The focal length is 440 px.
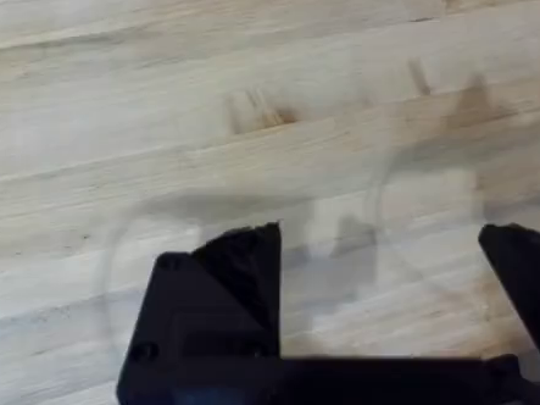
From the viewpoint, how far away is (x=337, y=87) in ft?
1.674

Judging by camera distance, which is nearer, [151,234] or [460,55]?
[151,234]

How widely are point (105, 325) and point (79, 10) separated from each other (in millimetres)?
338

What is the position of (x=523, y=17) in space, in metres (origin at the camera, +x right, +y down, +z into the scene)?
(0.313, -0.228, 0.539)

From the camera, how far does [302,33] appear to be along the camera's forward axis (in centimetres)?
50.9

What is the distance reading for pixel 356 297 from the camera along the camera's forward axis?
1.642 ft

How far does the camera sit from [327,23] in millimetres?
513

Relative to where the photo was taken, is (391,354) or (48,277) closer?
(48,277)

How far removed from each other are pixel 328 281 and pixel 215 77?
26.1 cm

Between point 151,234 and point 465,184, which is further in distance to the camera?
point 465,184

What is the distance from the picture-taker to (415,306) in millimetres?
507

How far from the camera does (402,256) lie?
509 mm

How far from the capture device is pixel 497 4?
536 millimetres

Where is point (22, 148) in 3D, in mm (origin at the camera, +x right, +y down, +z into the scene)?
(-259, -57, 471)

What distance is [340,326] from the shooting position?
19.57 inches

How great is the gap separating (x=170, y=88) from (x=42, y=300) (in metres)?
0.261

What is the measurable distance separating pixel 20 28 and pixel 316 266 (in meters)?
0.408

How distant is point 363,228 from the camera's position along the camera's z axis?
19.89 inches

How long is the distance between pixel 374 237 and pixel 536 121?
250mm

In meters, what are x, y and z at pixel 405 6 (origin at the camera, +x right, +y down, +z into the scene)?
(0.161, -0.232, 0.524)

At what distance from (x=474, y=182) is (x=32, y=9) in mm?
531
